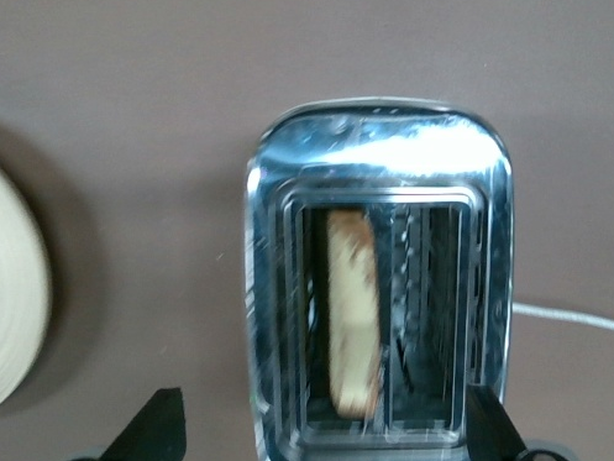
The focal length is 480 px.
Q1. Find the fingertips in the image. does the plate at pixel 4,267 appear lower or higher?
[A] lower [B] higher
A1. B

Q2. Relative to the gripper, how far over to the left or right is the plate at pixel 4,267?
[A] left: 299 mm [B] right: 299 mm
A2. A

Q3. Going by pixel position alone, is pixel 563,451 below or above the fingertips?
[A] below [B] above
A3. A

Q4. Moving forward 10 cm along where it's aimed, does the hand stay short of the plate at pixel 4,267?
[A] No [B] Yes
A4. B

